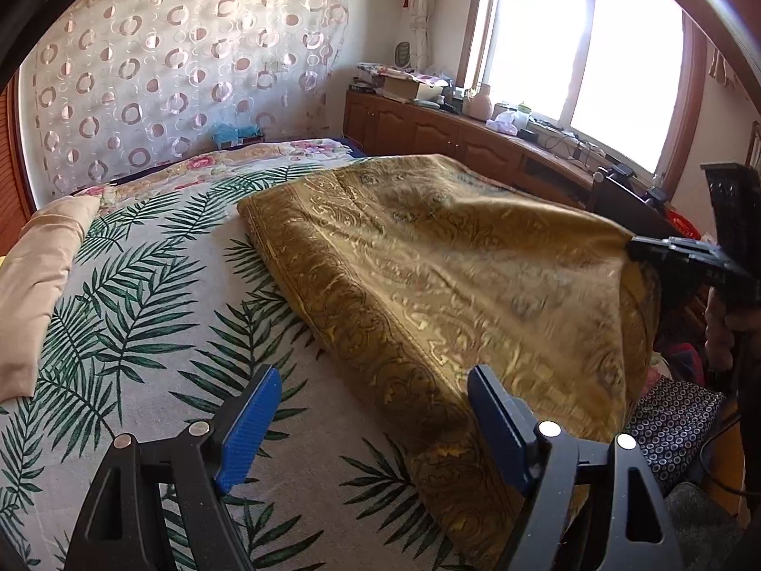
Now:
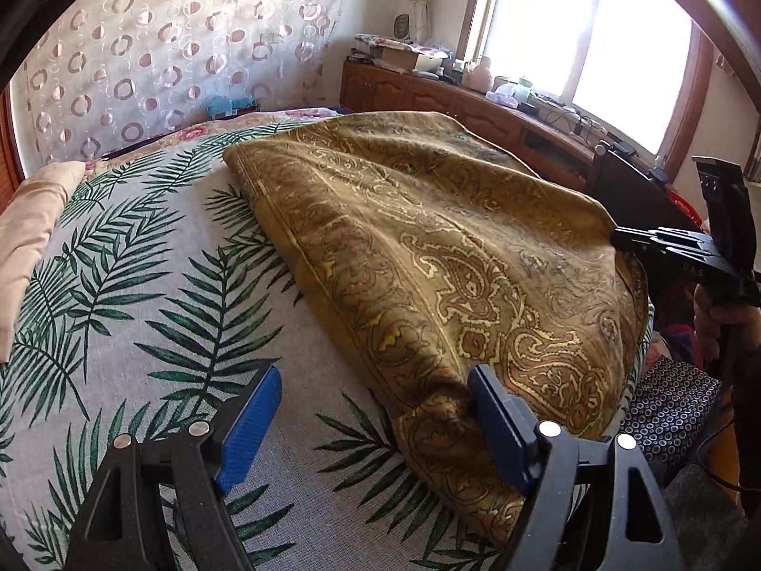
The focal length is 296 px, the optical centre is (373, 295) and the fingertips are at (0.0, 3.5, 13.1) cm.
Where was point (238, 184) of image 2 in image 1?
[253, 239]
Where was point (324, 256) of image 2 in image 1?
[326, 321]
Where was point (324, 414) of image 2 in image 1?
[347, 455]
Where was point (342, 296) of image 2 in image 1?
[345, 359]
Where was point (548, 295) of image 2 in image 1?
[546, 332]
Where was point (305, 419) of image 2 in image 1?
[331, 460]
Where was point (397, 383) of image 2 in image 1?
[406, 427]
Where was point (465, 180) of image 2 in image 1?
[465, 220]
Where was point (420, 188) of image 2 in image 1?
[418, 240]
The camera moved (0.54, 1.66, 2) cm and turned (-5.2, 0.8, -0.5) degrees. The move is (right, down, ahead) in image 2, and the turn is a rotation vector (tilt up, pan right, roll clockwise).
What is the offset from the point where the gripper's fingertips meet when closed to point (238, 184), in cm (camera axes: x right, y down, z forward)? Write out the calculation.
Same point in image 1: (253, 239)
Lens distortion: too large to triangulate
Depth ≈ 21.0 cm
Right of the camera ≈ -11.0 cm
Down from the camera ≈ -9.0 cm
From the fingertips = (right, down, depth) - fingertips = (-11.0, -9.0, 21.0) - (0.0, 3.5, 13.1) = (-11.0, -12.5, 7.9) cm
Would the fingertips close on that exact spot? no
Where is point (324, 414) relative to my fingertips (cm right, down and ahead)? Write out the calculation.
Same point in image 1: (347, 455)
Lens distortion: large, but it has little effect on this depth
Without the rotation = (347, 455) rotated by (5.2, -0.8, 0.5) degrees = (343, 422)
Parallax in x = 343 - 324 = 19 px
Pixels from centre = 343 - 373 = -30 px
Depth = (focal length × move right - pixels from centre × move ahead) / parallax = (296 × 0.54 - (-30) × 2) / 19 = (159.84 - (-60)) / 19 = 219.84 / 19 = 11.6 cm
Right of the camera ≈ -2.1 cm
Down from the camera ≈ 5.0 cm
From the fingertips = (right, down, depth) - fingertips = (-2.1, 5.0, 11.6) - (0.0, 3.5, 13.1) = (-2.1, 1.5, -1.5) cm
Would the fingertips close on that exact spot? maybe
